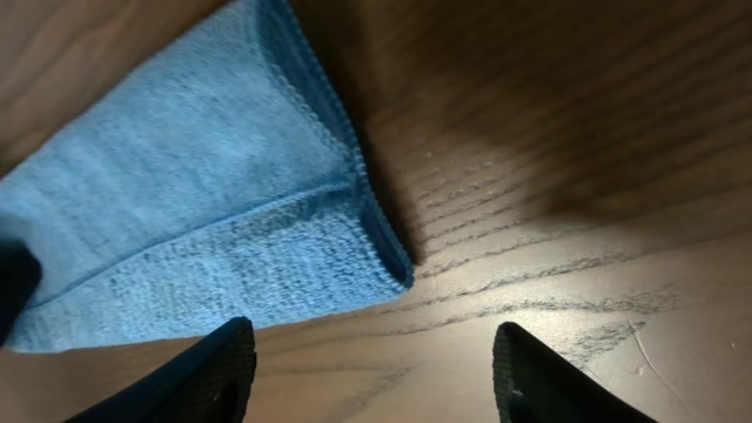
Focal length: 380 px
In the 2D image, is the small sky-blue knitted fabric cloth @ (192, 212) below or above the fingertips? The small sky-blue knitted fabric cloth @ (192, 212) appears above the fingertips in the 2D image.
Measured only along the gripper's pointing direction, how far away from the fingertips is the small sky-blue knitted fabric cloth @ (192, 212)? That'd be 6.9 centimetres.
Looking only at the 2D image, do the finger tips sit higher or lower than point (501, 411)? The finger tips are higher in the 2D image.
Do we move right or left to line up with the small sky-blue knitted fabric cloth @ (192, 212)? I'm going with left.
